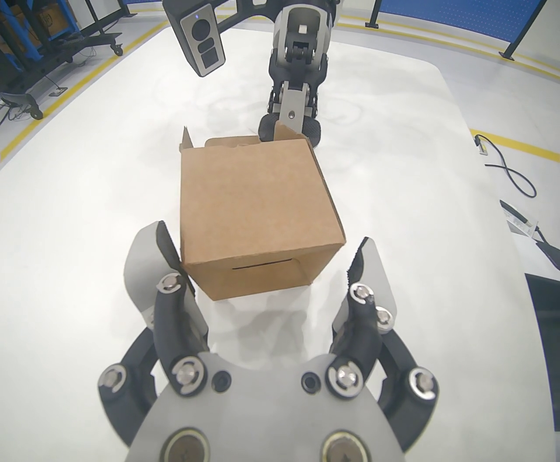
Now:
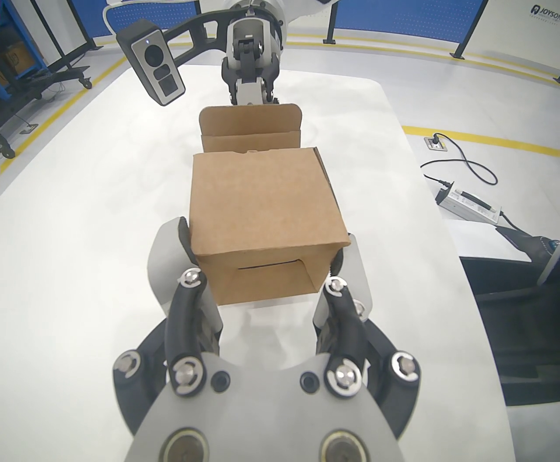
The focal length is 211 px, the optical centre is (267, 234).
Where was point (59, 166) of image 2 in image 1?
[86, 121]
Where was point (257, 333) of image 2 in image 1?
[291, 326]
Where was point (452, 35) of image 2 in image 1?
[503, 33]
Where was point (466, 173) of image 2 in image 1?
[505, 181]
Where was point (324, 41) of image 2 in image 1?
[367, 24]
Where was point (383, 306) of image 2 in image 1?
[436, 313]
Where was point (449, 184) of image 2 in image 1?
hidden
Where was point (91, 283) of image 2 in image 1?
[111, 247]
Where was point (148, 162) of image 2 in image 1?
[180, 124]
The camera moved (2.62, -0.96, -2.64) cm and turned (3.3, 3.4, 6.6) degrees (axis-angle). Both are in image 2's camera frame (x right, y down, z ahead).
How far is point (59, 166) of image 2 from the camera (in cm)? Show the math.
Match in image 1: (86, 121)
Lens distortion: too large to triangulate
Depth by eye ≈ 28.8 cm
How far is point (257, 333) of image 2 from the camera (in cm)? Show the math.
Match in image 1: (291, 326)
Lens distortion: small
With the camera's turn undone = (291, 326) rotated by (-3.3, -3.4, -6.6) degrees = (290, 337)
Disparity in x = 290 - 257 = 33 px
Pixels from centre = 290 - 267 = 23 px
Depth = (focal length × move right - pixels from centre × move ahead) / disparity = (211 × 2.62 - 23 × (-2.64)) / 33 = (552.82 - (-60.72)) / 33 = 613.54 / 33 = 18.6 cm
